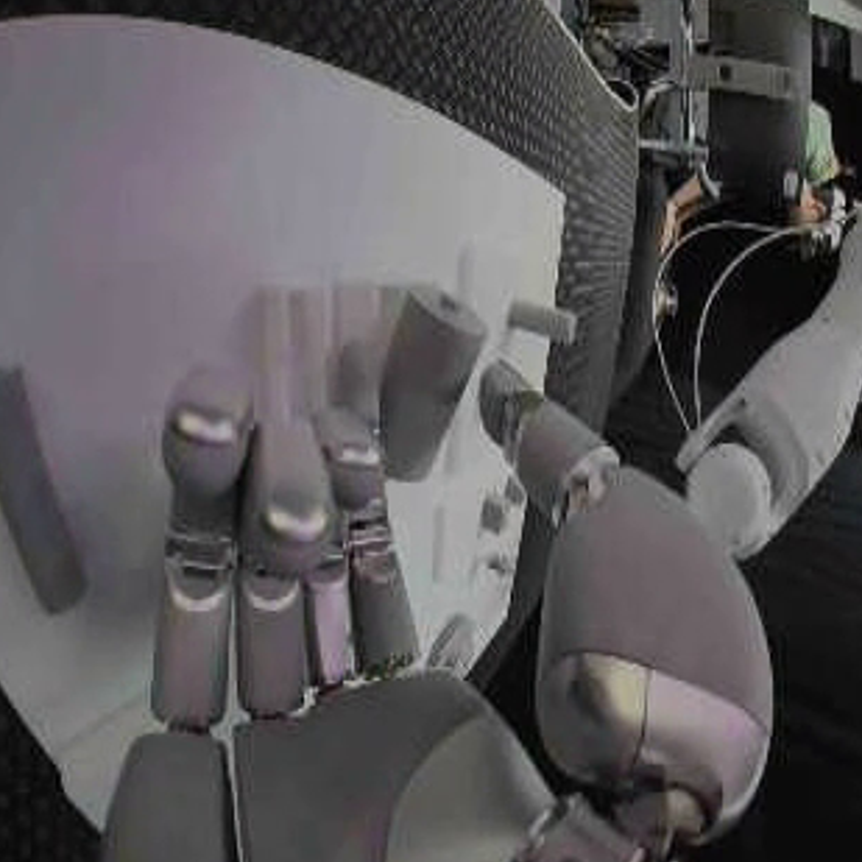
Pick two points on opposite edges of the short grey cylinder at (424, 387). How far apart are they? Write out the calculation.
Actual size ≈ 2.9 cm
Opposite edges: (384, 373), (458, 399)
Size in pixels = √((458 - 384)² + (399 - 373)²) = 78 px
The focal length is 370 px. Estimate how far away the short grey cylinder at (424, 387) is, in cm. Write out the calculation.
Distance from the camera = focal length × actual size / size in pixels = 370 × 2.9 / 78 = 13.8 cm
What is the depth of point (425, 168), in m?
0.149
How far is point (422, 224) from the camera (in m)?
0.156
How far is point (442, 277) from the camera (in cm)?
17.5
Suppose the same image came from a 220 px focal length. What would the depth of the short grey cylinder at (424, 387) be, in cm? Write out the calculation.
Distance from the camera = focal length × actual size / size in pixels = 220 × 2.9 / 78 = 8.2 cm
